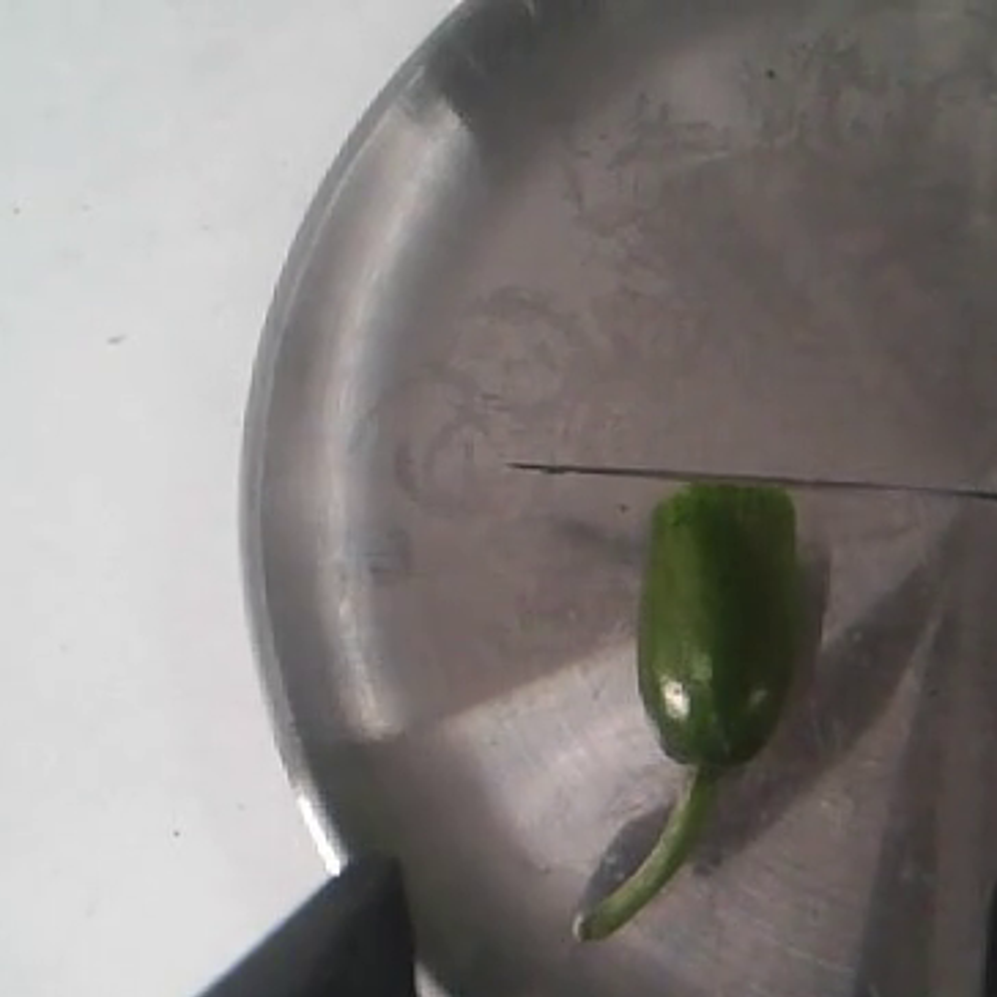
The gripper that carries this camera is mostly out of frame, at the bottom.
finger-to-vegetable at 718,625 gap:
95 mm
